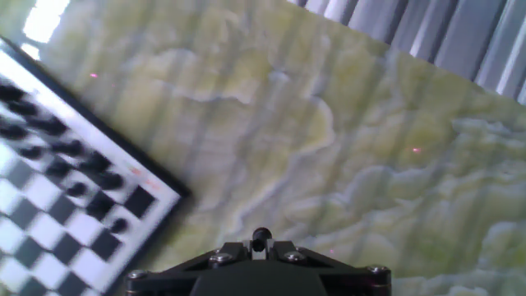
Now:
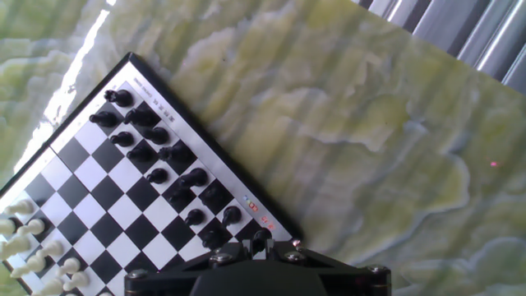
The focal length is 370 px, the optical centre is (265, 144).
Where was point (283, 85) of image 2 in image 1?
[150, 49]
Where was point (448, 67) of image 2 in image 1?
[299, 17]
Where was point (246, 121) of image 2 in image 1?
[120, 89]
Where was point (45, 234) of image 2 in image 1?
out of view
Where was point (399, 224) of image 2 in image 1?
[278, 169]
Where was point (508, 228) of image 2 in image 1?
[371, 157]
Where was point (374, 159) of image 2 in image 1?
[247, 111]
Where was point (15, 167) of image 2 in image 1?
out of view
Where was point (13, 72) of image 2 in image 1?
out of view
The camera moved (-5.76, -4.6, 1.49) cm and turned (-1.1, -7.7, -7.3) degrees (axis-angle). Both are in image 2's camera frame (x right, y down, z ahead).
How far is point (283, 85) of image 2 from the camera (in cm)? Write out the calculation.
Same point in image 1: (150, 49)
Lens distortion: small
Without the rotation = (150, 49) rotated by (1.1, 7.7, 7.3) degrees = (215, 34)
Parallax in x = 215 - 283 = -68 px
Pixels from centre = 215 - 265 = -50 px
Depth = (focal length × move right - pixels from centre × move ahead) / parallax = (370 × (-5.76) - (-50) × 1.49) / (-68) = (-2131.2 - (-74.5)) / (-68) = -2056.7 / (-68) = 30.2 cm
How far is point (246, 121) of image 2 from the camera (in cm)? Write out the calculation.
Same point in image 1: (120, 89)
Lens distortion: small
Without the rotation = (120, 89) rotated by (1.1, 7.7, 7.3) degrees = (182, 70)
Parallax in x = 182 - 246 = -64 px
Pixels from centre = 182 - 265 = -83 px
Depth = (focal length × move right - pixels from centre × move ahead) / parallax = (370 × (-5.76) - (-83) × 1.49) / (-64) = (-2131.2 - (-123.67)) / (-64) = -2007.53 / (-64) = 31.4 cm
